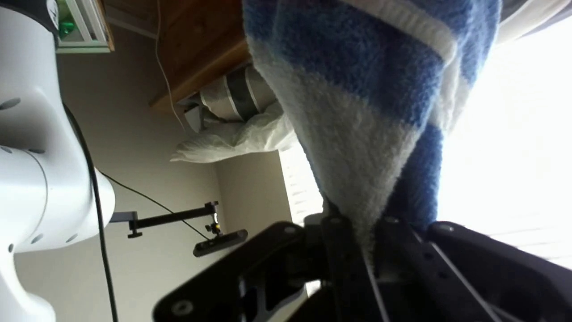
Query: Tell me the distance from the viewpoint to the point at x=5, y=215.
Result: 30.0 cm.
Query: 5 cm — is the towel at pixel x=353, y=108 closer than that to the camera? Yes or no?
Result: No.
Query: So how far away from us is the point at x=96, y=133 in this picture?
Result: 122.9 cm.
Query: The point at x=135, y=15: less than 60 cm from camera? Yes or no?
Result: No.
